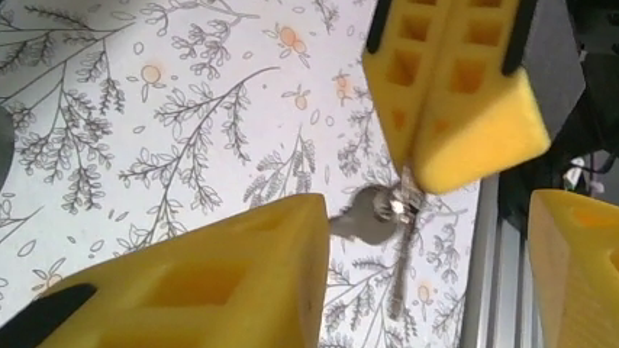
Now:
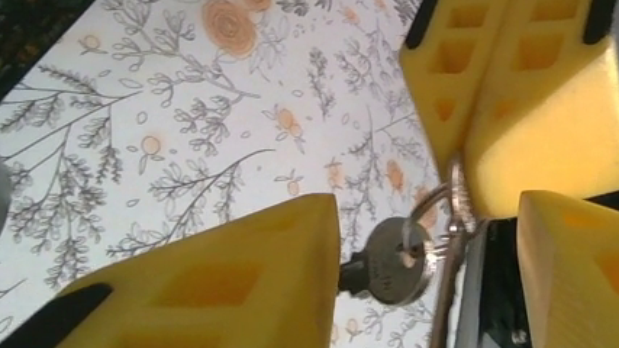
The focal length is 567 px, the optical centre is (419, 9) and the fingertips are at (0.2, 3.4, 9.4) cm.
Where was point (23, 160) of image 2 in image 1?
[24, 98]
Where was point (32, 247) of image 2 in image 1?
[45, 177]
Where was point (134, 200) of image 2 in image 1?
[140, 127]
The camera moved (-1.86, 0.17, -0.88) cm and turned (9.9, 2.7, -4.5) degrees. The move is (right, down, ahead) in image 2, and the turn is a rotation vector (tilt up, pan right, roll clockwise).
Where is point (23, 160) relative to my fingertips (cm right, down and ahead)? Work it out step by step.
In image 1: (24, 98)
Lens distortion: small
Without the rotation = (24, 98) rotated by (-9.9, -2.7, 4.5) degrees = (-44, 172)
Parallax in x = -44 - 23 = -67 px
Pixels from centre = -44 - 419 = -463 px
Depth = (focal length · move right - pixels from centre · move ahead) / parallax = (567 · (-1.86) - (-463) · (-0.88)) / (-67) = (-1054.62 - 407.44) / (-67) = -1462.06 / (-67) = 21.8 cm
Right of the camera ≈ -15.4 cm
Down from the camera ≈ 5.9 cm
Offset = (right, down, depth) - fingertips = (-15.4, 5.9, 21.8) - (0.2, 3.4, 9.4) = (-15.6, 2.5, 12.4) cm
Between the fingers? no
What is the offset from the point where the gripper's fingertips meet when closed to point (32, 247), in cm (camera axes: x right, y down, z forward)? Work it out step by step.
In image 1: (45, 177)
Lens distortion: small
Without the rotation = (45, 177) rotated by (-9.9, -2.7, 4.5) degrees = (-39, 263)
Parallax in x = -39 - 32 = -71 px
Pixels from centre = -39 - 419 = -458 px
Depth = (focal length · move right - pixels from centre · move ahead) / parallax = (567 · (-1.86) - (-458) · (-0.88)) / (-71) = (-1054.62 - 403.04) / (-71) = -1457.66 / (-71) = 20.5 cm
Right of the camera ≈ -14.2 cm
Down from the camera ≈ 8.7 cm
Offset = (right, down, depth) - fingertips = (-14.2, 8.7, 20.5) - (0.2, 3.4, 9.4) = (-14.4, 5.3, 11.1) cm
Between the fingers? no
